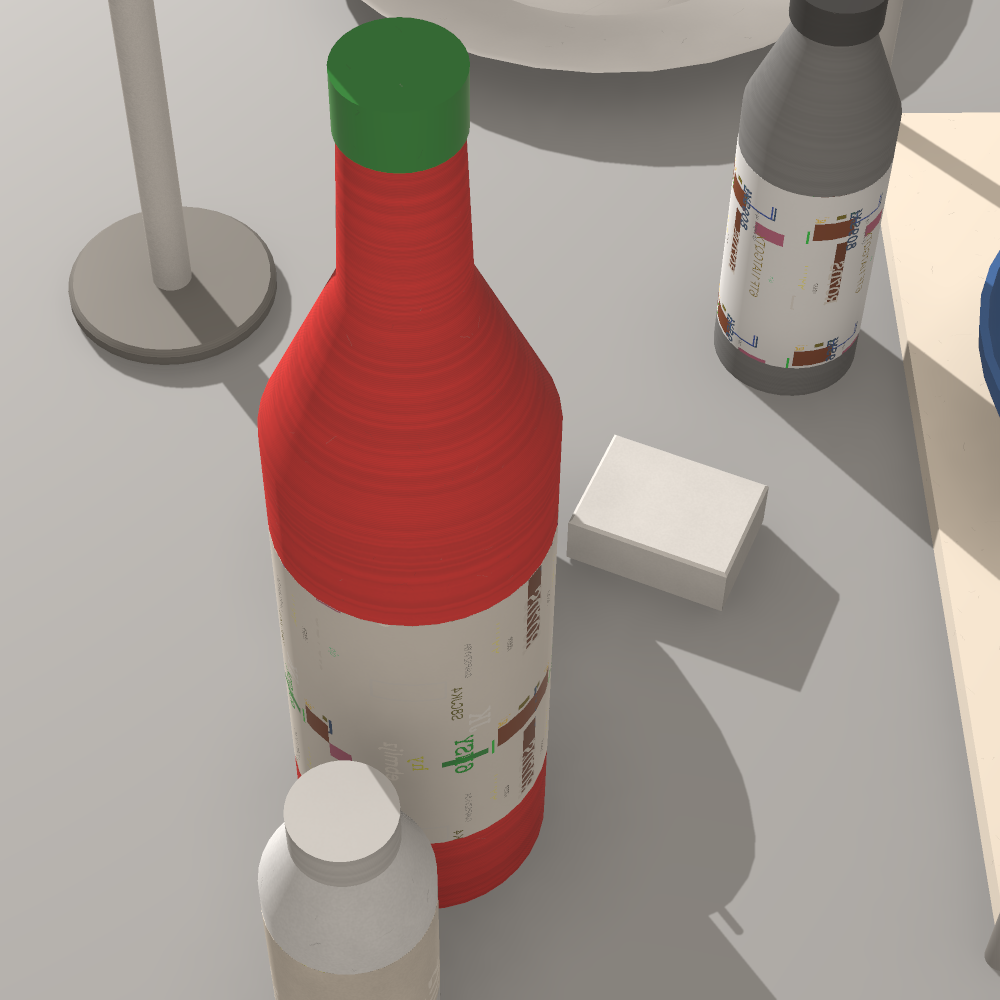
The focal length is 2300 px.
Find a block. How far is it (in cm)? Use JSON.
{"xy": [667, 522], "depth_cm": 76.0}
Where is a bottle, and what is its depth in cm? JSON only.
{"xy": [807, 199], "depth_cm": 74.5}
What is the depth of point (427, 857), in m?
0.61
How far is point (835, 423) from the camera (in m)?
0.81
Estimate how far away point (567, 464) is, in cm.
80.1
